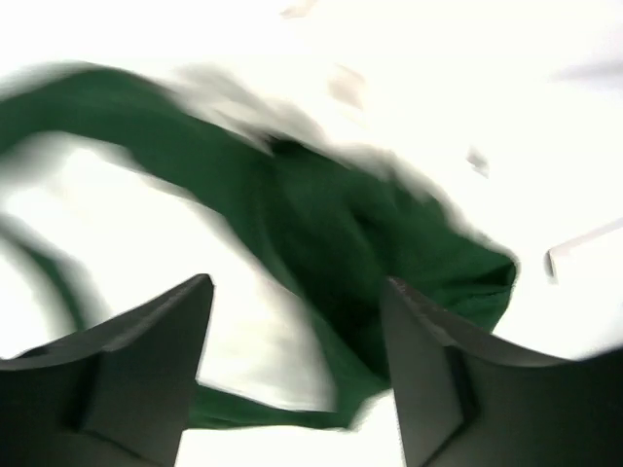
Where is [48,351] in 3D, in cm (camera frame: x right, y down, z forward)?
(-5.1, 2.2, 7.4)

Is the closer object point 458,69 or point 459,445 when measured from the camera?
point 459,445

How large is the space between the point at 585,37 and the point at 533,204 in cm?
16.7

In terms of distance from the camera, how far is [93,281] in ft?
0.845

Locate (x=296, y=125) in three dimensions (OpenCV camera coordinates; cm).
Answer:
(-0.8, -8.7, 28.9)

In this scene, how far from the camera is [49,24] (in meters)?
0.239

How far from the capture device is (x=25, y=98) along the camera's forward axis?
9.36 inches

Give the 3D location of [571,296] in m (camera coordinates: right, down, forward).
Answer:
(0.267, 0.057, 0.380)

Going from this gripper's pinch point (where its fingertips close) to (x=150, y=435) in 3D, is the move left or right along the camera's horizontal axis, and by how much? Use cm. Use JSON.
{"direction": "left", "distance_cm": 3.3}

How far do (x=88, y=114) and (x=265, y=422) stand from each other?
0.259 m

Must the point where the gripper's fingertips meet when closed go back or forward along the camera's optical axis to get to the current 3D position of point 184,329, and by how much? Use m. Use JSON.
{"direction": "back", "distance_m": 0.032}

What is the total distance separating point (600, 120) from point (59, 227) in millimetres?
482

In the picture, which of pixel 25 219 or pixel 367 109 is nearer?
pixel 25 219

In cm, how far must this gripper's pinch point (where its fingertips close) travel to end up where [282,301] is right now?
15.1

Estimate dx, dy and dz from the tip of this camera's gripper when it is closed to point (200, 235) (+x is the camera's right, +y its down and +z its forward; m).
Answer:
(-0.072, -0.019, 0.126)

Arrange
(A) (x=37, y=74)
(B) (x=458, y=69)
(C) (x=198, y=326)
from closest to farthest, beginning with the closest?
(C) (x=198, y=326) → (A) (x=37, y=74) → (B) (x=458, y=69)

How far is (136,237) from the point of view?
0.862ft

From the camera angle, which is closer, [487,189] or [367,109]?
[367,109]

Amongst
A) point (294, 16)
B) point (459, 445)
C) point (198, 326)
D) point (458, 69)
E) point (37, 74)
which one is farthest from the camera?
point (458, 69)

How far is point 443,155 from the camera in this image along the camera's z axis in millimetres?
326

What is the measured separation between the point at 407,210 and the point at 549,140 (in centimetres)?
16.6

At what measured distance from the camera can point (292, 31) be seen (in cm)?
28.2

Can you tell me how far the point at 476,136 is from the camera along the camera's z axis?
13.15 inches

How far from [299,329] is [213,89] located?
0.624ft

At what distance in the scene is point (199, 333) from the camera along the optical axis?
134 mm

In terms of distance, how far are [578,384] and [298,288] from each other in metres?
0.256

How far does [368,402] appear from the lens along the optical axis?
0.323 metres
